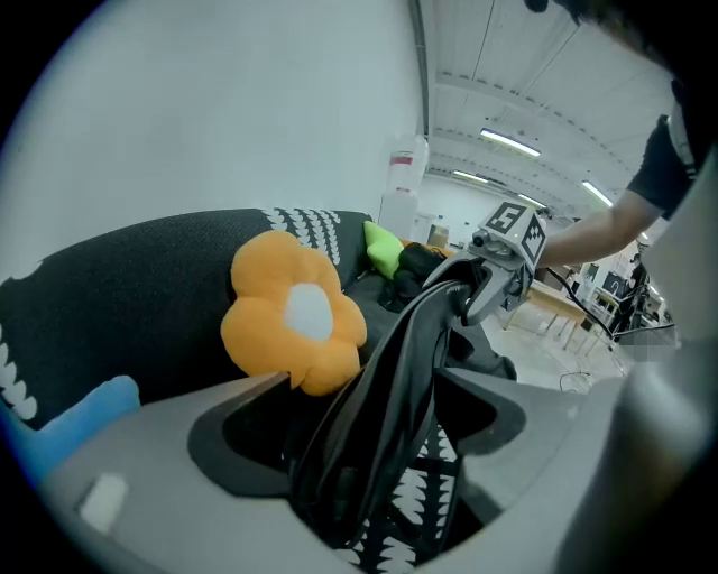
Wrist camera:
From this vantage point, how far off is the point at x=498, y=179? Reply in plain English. The distance between the lens and the point at x=498, y=179 is 154.9in.
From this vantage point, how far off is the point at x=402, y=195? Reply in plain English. The distance between the lens and the point at x=402, y=195 is 45.8in.
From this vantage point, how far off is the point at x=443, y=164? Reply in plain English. The distance between the lens and the point at x=443, y=164 is 173.6in.
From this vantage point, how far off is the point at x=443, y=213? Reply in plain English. The distance between the lens and the point at x=443, y=213 is 216.4in.
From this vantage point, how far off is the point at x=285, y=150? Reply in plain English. The distance between the lens and the point at x=285, y=150 is 12.1in.
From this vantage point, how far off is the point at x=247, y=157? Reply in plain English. The distance between the lens and the point at x=247, y=157 is 9.2in.
